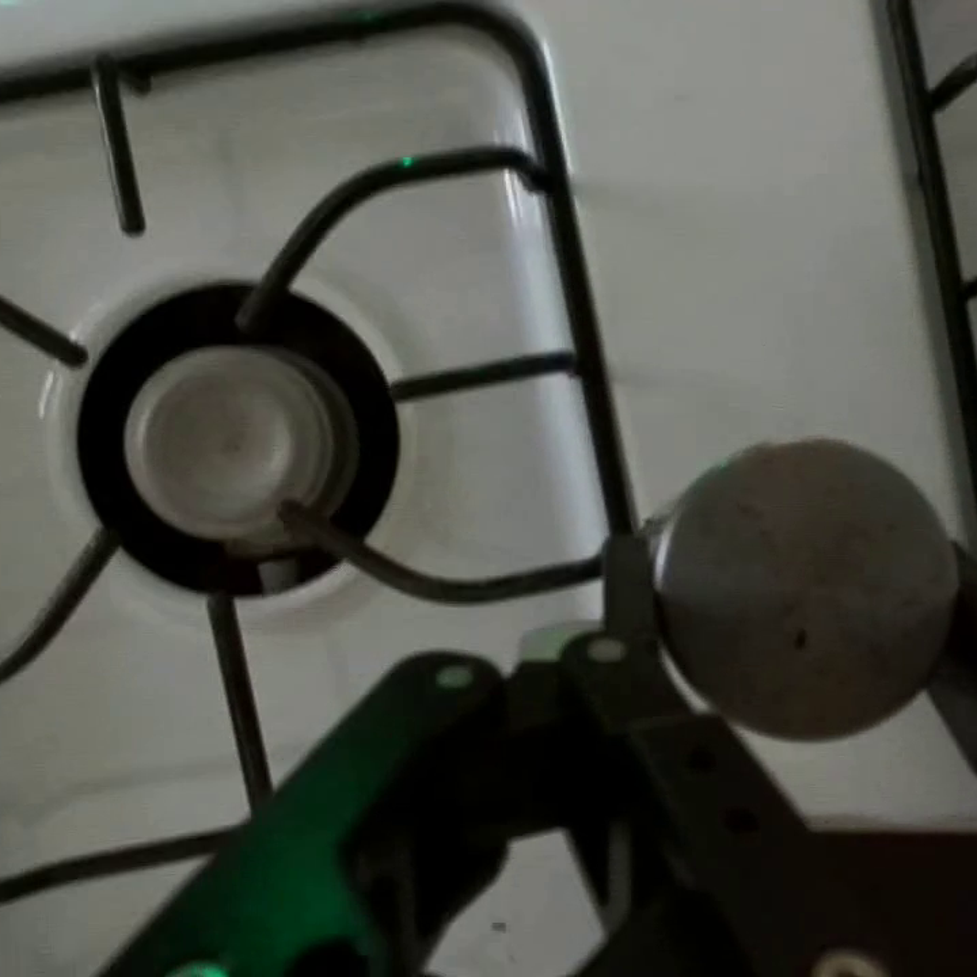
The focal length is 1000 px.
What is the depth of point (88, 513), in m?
0.32
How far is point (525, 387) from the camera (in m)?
0.32
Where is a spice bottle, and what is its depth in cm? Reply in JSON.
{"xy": [806, 584], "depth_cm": 14.0}
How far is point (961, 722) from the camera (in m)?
0.14
